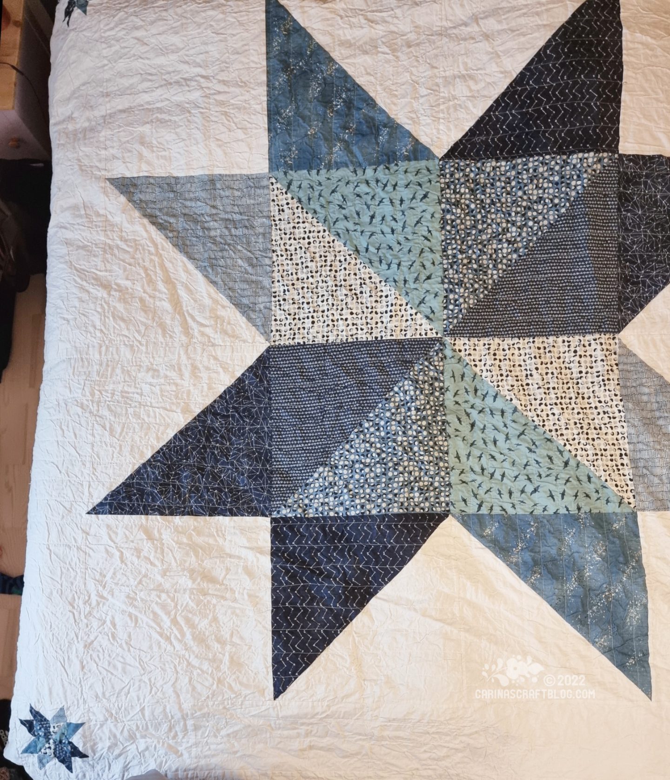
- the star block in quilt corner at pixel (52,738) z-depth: 1.71 m
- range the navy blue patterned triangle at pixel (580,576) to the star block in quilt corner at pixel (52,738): 1.12 m
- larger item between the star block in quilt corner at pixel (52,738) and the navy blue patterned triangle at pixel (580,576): the navy blue patterned triangle
